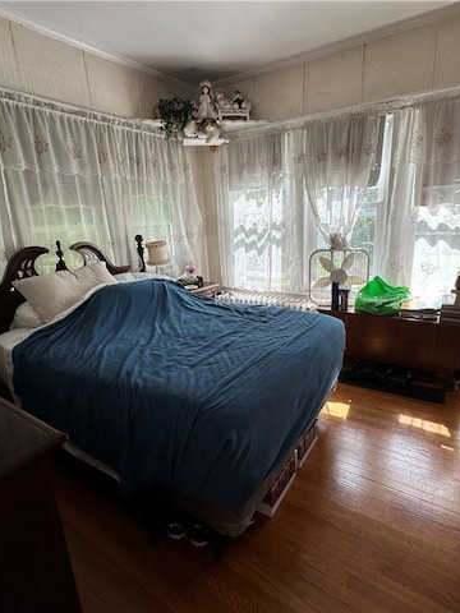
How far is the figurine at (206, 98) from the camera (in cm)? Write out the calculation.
Opposite edges: (205, 80), (207, 119)
Real span ≈ 34.7 cm
Span in pixels = √((207 − 205)² + (119 − 80)²) = 39 px
Focal length ≈ 330 px
Depth = focal length × real span ÷ span in pixels = 330 × 34.7 ÷ 39 = 293.6 cm
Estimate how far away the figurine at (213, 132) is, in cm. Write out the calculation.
Opposite edges: (206, 117), (216, 144)
Real span ≈ 25.5 cm
Span in pixels = √((216 − 206)² + (144 − 117)²) = 29 px
Depth = focal length × real span ÷ span in pixels = 330 × 25.5 ÷ 29 = 290.2 cm
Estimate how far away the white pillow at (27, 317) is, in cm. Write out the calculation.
Opposite edges: (10, 324), (44, 324)
Real span ≈ 21.5 cm
Span in pixels = 44 − 10 = 34 px
Depth = focal length × real span ÷ span in pixels = 330 × 21.5 ÷ 34 = 208.7 cm
